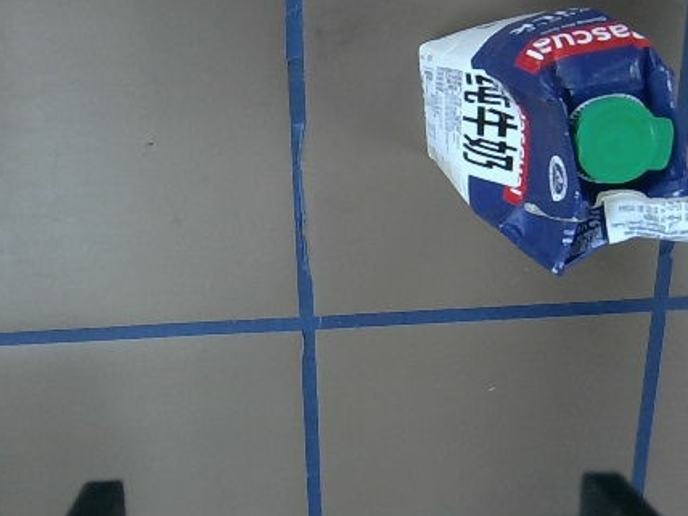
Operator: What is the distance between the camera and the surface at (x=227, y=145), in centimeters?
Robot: Estimated at 46.1 cm.
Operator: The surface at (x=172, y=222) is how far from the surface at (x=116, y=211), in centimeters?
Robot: Around 3.7 cm, point to point.
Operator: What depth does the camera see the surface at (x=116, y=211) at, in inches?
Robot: Maybe 18.6 in.
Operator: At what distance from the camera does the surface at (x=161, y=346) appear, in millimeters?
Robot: Around 511 mm.
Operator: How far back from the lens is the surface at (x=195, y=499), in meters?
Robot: I'd estimate 0.560 m.
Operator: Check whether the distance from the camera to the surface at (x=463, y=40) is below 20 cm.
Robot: nope
